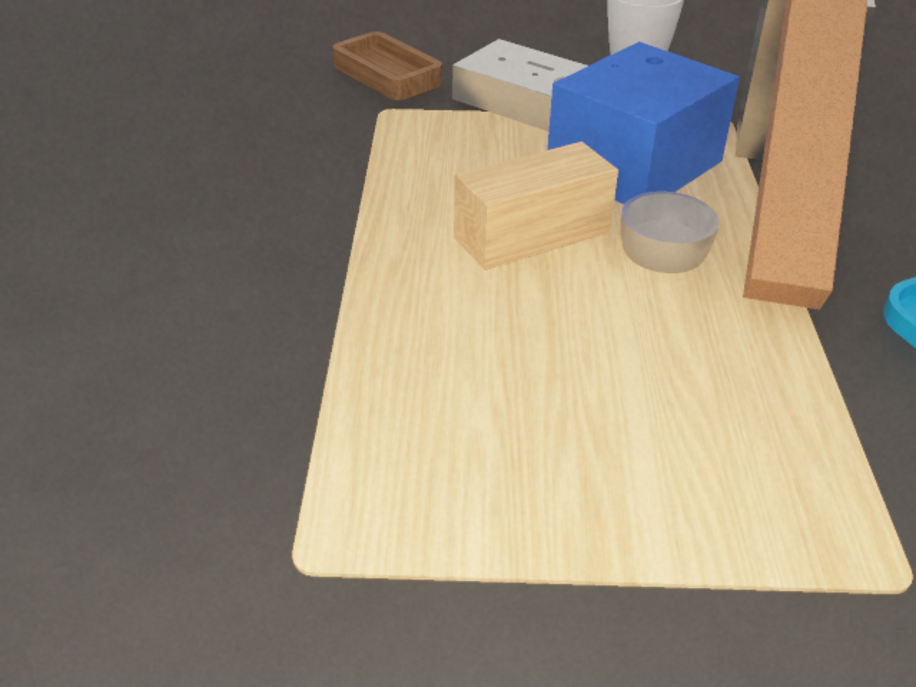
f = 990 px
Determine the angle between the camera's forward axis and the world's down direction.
50 deg.

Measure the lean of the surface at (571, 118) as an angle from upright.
0 deg.

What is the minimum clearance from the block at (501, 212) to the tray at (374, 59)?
18.1 centimeters.

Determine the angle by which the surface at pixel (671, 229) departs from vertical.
89 deg.

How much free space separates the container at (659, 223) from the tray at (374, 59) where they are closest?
22.4 centimeters.

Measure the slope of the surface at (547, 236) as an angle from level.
90 deg.

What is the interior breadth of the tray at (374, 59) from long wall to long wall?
3.5 centimeters.

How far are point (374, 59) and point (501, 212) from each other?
28.4 centimeters.

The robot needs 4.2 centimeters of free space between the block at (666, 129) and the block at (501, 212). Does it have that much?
Nope.

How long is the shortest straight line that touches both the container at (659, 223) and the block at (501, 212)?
0.7 centimeters.

